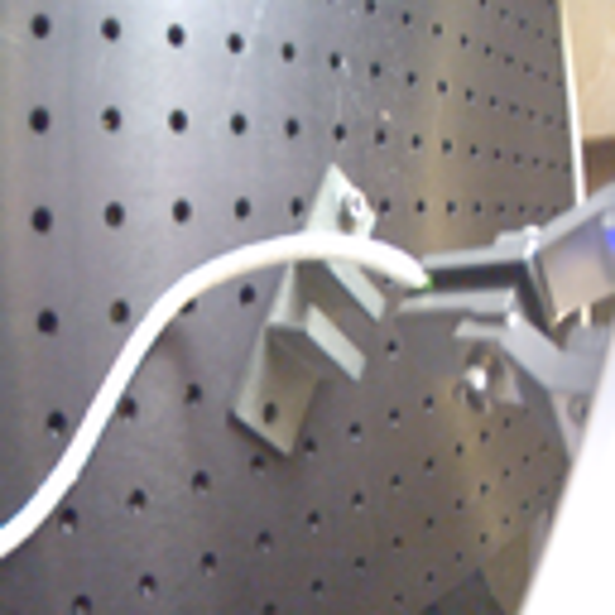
Prompt: Quick one: depth of the spot at pixel (x=420, y=482)? (in cm) Use a full sentence.
Response: The spot at pixel (x=420, y=482) lies at roughly 25.1 centimetres from the camera.

Prompt: Camera-to-spot at pixel (x=223, y=84) range? (in cm) Use a full sentence.
Response: The spot at pixel (x=223, y=84) has a depth from the camera of 18.2 centimetres.

Prompt: what is distance of the spot at pixel (x=276, y=401) to the camera
(in cm) Use a full sentence.
Response: The spot at pixel (x=276, y=401) sits 19.5 centimetres from the camera.

